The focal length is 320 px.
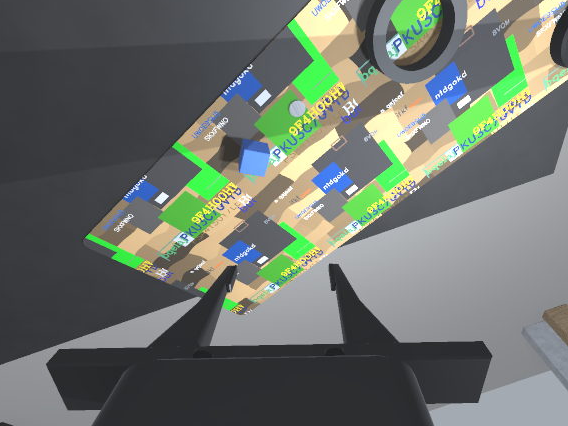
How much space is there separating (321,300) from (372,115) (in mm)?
1751

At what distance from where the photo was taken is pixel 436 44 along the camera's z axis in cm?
35.0

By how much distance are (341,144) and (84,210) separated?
0.343 meters

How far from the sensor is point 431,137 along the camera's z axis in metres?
0.428

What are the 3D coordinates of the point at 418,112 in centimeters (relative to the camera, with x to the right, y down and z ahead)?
(17.8, -13.1, 40.3)

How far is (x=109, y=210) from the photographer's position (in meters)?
0.430

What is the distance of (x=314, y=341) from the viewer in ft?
7.535

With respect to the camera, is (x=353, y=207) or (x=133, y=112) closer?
(x=133, y=112)

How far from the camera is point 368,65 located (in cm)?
35.8

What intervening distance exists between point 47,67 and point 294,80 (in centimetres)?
24.3

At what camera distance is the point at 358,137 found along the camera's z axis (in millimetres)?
413

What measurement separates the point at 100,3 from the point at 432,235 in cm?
184.3

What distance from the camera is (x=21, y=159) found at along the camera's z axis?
1.227ft

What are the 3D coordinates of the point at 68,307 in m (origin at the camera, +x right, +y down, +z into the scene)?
(-0.341, 0.151, 0.528)

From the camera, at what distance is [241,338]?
2.119 m

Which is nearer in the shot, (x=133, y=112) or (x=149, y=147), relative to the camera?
(x=133, y=112)
